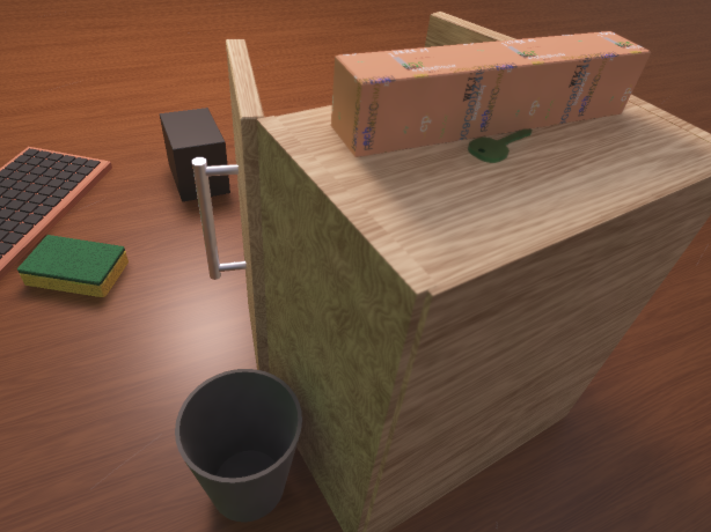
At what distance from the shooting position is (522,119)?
0.31 metres

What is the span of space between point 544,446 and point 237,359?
0.32 meters

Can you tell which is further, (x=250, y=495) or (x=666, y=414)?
(x=666, y=414)

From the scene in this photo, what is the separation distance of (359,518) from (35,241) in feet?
1.69

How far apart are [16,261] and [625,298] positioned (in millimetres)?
635

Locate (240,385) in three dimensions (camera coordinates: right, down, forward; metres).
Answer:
(-0.092, 0.095, 0.405)

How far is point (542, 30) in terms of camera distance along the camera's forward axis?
4.500 ft

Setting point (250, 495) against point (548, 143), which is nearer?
point (548, 143)

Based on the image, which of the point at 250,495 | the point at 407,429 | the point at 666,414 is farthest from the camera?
the point at 666,414

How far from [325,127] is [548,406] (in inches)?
12.30

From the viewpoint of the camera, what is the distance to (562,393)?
44.3 centimetres

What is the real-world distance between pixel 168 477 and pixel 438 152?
0.35 m

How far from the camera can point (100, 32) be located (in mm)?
1111

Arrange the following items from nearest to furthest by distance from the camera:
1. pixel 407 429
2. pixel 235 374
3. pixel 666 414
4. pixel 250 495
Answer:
pixel 407 429 → pixel 250 495 → pixel 235 374 → pixel 666 414

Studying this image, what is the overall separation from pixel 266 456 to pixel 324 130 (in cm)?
30.3

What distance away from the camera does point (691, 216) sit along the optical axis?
12.65 inches

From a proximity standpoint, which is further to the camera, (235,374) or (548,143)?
(235,374)

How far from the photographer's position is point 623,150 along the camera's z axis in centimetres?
30.5

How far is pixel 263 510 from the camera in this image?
0.41m

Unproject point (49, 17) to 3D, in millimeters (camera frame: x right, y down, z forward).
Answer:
(-694, -563, 1148)

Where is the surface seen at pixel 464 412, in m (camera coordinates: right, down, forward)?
(0.070, 0.093, 0.327)

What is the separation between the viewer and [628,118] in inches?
13.28

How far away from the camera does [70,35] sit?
1.09m
